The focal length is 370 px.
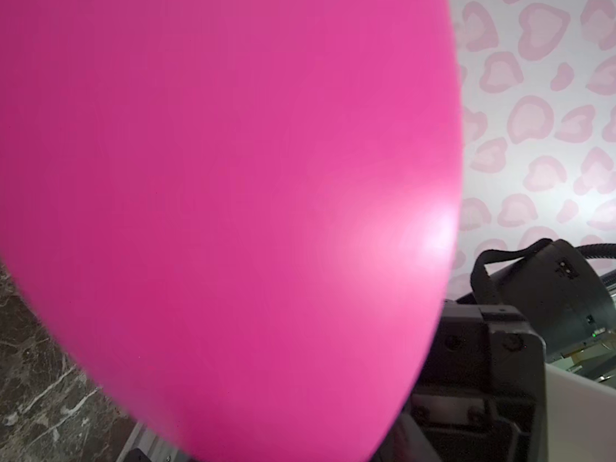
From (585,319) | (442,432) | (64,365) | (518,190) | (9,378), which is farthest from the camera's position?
(518,190)

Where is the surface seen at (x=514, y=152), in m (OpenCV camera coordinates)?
(0.338, -0.121, 0.604)

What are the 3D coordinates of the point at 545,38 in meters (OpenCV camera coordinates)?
(0.352, -0.267, 0.544)

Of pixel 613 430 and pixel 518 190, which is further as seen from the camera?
pixel 518 190

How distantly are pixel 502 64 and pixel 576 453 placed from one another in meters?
0.548

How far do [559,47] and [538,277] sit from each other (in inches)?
19.07

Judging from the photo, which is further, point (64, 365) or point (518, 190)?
point (518, 190)

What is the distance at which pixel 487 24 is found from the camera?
0.540m

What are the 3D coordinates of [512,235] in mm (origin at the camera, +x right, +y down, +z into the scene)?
(360, 7, 651)

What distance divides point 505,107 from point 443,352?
0.532 meters

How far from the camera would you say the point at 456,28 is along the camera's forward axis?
544 millimetres

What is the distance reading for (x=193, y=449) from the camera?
0.227 ft

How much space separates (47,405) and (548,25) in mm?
842

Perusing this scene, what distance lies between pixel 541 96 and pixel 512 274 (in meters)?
0.460

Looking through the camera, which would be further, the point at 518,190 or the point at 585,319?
the point at 518,190

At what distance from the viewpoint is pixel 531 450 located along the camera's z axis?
130 millimetres

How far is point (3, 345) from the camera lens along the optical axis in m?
0.457

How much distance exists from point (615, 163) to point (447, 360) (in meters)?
0.633

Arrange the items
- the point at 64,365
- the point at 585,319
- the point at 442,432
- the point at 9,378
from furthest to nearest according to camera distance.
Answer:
the point at 64,365, the point at 9,378, the point at 585,319, the point at 442,432

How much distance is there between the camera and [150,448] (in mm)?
576

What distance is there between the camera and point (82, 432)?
49.6cm

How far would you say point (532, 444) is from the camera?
0.434ft

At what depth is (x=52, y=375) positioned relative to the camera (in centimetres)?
49.5
